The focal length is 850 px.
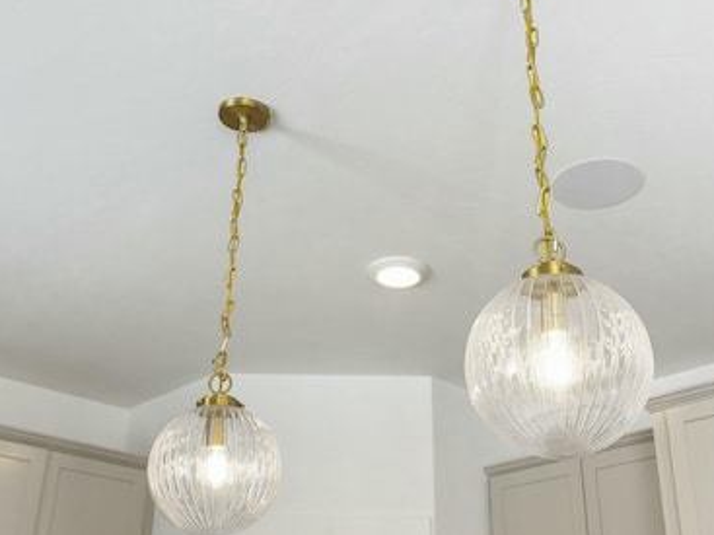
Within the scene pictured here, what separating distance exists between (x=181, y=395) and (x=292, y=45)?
85.3 inches

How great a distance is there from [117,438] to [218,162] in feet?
6.84

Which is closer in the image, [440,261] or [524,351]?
[524,351]

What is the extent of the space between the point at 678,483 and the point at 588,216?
3.26ft

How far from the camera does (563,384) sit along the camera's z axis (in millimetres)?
1067

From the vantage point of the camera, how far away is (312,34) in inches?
65.8

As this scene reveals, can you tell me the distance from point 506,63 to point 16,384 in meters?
2.61

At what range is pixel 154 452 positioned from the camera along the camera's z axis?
1648 millimetres

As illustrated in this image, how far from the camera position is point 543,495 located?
3183mm

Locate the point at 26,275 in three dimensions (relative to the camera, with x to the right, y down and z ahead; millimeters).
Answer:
(-1010, 25, 2668)

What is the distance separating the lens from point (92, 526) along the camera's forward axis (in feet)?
10.6

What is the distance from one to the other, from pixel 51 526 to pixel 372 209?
180cm

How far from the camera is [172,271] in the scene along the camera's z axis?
2.61 m

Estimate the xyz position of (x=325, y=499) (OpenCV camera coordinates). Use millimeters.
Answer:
(-114, 864, 3167)

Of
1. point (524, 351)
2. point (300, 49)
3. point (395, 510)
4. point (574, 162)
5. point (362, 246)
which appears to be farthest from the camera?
point (395, 510)

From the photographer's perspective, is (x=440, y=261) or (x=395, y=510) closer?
(x=440, y=261)

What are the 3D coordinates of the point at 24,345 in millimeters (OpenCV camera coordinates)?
(-1210, 285, 3170)

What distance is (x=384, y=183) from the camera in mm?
2154

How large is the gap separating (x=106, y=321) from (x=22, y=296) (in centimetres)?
29

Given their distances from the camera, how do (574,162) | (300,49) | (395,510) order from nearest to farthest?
(300,49), (574,162), (395,510)

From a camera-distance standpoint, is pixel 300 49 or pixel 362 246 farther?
pixel 362 246

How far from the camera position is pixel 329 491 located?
10.4 feet

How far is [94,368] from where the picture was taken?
11.1 ft
